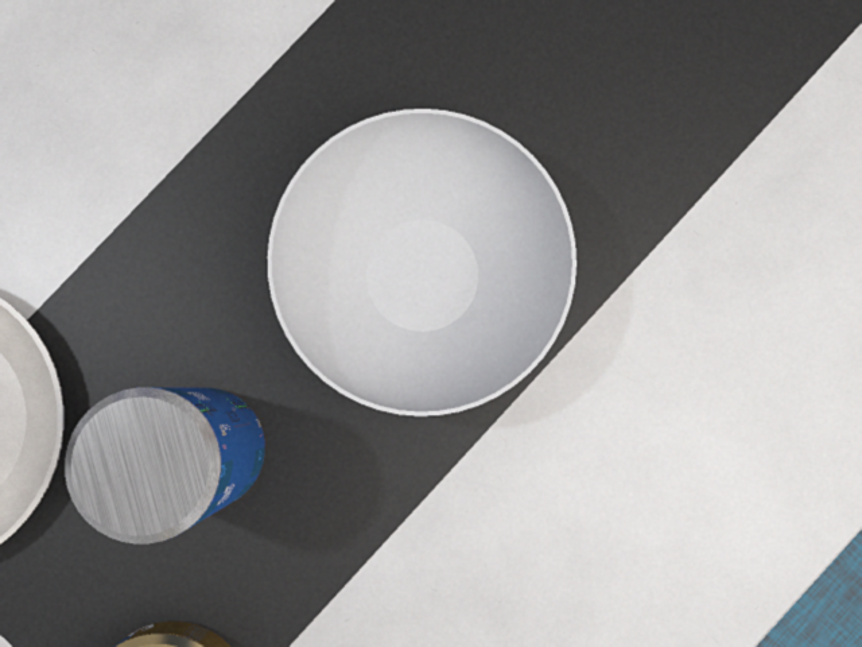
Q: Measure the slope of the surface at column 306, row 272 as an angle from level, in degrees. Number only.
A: 53
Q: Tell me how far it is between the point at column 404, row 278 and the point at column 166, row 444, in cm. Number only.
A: 17.6
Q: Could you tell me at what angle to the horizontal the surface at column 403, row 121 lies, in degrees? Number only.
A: 78
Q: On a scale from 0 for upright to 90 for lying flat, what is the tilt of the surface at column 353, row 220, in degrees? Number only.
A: 48
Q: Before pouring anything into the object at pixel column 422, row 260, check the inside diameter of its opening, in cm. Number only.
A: 14.8
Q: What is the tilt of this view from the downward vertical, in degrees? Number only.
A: 4
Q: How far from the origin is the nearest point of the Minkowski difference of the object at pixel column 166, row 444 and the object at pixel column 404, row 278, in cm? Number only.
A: 4.3
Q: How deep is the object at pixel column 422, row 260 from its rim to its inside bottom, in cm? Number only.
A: 6.1
